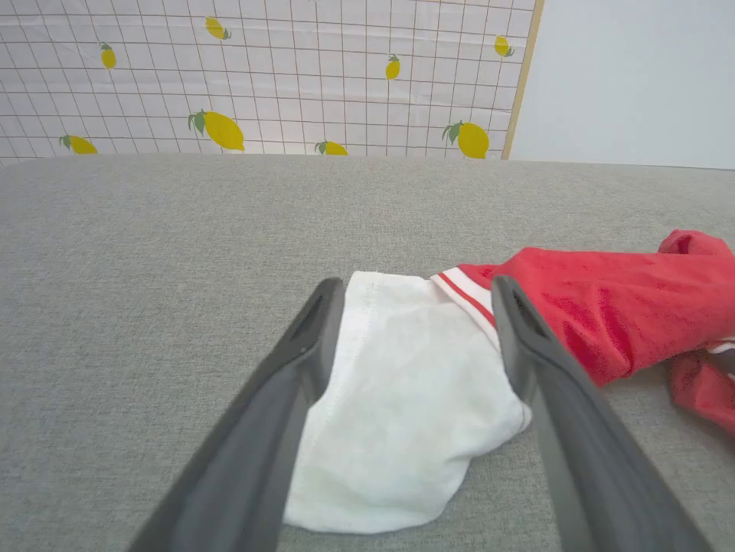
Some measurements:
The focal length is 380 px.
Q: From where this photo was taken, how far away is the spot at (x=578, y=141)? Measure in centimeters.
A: The depth is 107.7 cm.
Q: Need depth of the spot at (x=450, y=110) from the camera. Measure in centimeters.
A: Roughly 84.5 cm.
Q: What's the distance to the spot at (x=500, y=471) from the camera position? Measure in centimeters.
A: Roughly 15.5 cm.
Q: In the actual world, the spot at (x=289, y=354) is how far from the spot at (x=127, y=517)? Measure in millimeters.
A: About 124 mm apart.
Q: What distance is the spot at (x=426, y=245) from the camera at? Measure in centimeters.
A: Looks like 26.4 cm.
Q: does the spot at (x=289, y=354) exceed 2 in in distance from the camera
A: yes
